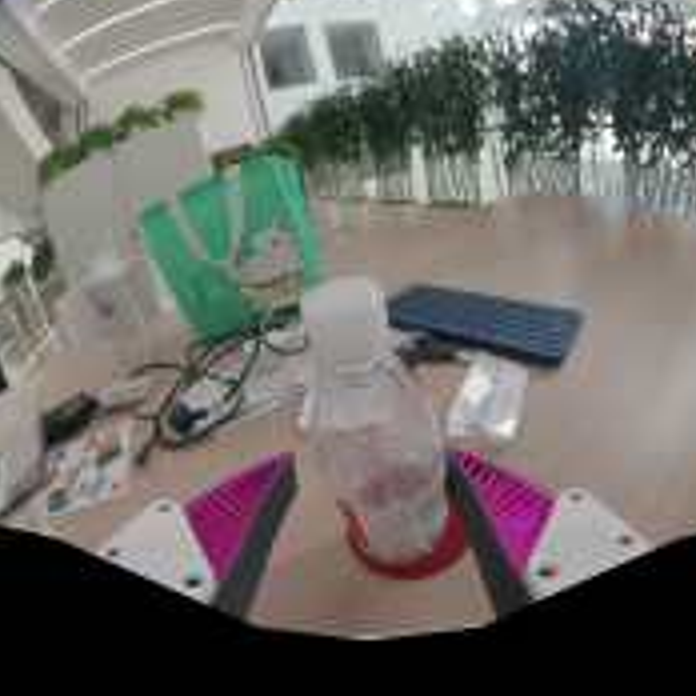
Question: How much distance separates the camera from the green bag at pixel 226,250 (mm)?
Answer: 490 mm.

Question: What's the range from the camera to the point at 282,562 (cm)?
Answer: 21 cm.

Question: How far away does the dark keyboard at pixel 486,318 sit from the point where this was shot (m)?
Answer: 0.39 m.

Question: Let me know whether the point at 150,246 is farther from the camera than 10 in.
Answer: Yes.

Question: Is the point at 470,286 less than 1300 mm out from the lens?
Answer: Yes.

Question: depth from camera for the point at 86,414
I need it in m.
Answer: 0.42 m.

